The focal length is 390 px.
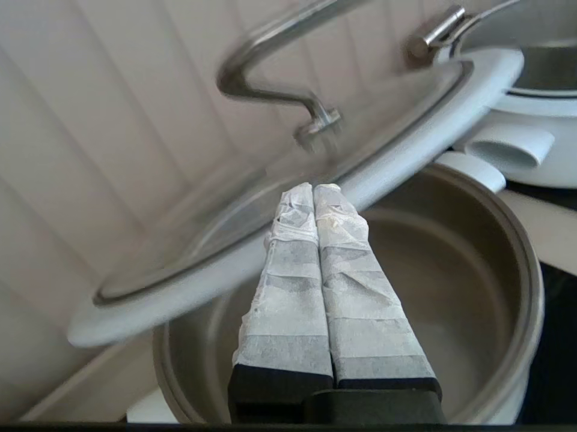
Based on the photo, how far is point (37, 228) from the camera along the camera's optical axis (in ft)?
1.27

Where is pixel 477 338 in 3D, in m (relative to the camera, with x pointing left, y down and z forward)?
(-0.168, 0.109, 0.345)

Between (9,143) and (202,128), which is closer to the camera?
(9,143)

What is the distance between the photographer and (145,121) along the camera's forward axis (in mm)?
409

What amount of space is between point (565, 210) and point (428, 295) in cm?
17.7

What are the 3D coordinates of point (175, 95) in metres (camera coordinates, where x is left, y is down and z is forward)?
(0.121, -0.131, 0.416)

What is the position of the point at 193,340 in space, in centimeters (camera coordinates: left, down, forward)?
(9.3, 12.2, 37.7)

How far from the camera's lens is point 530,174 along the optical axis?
42.5 centimetres

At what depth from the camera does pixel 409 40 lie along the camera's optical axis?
0.57 m

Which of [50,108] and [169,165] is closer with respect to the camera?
[50,108]

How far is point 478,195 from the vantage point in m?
0.34

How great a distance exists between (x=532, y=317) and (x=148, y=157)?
38.3cm

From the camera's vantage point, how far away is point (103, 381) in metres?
0.44

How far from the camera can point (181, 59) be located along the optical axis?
403 millimetres

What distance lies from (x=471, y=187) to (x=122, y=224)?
36.6cm

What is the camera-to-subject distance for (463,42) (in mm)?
517

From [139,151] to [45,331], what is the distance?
233 mm

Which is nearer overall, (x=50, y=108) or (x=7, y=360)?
(x=50, y=108)

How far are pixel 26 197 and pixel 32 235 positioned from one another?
0.04 meters

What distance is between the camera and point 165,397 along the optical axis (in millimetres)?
289

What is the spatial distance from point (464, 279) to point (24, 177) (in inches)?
17.10
